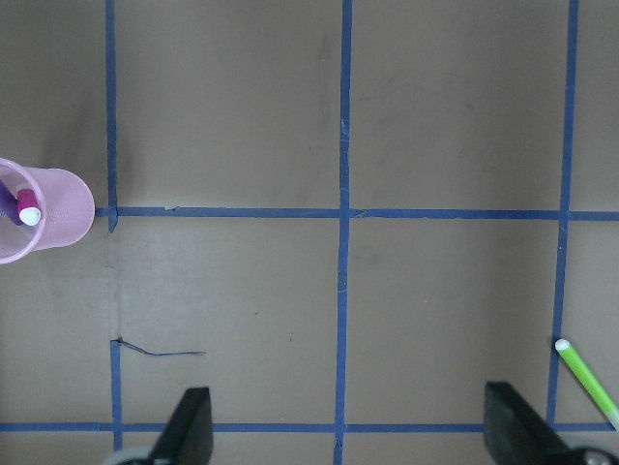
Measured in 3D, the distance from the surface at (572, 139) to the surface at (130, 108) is 46.8 centimeters.
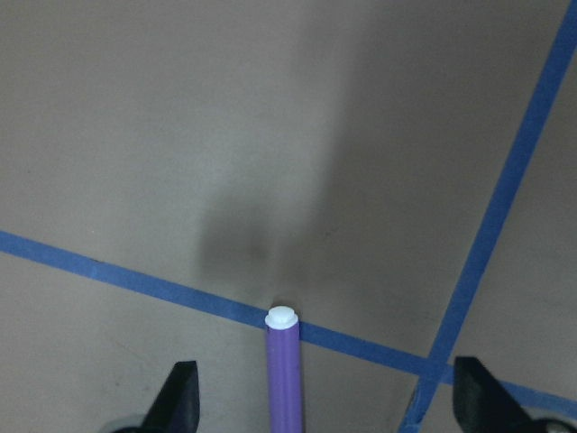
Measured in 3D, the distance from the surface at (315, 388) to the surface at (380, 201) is 10.7 centimeters.
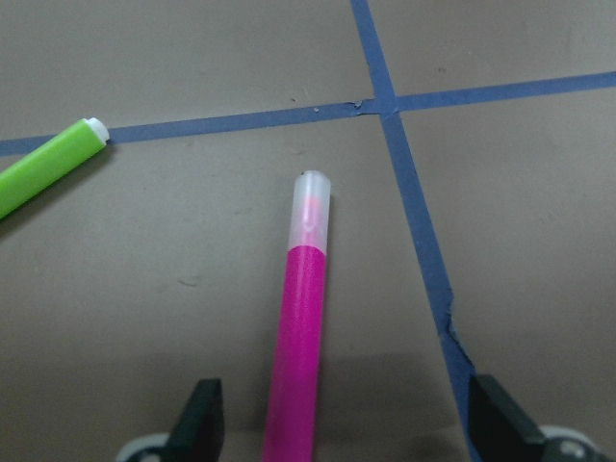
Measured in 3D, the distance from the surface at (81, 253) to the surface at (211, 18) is 15.7 centimeters.
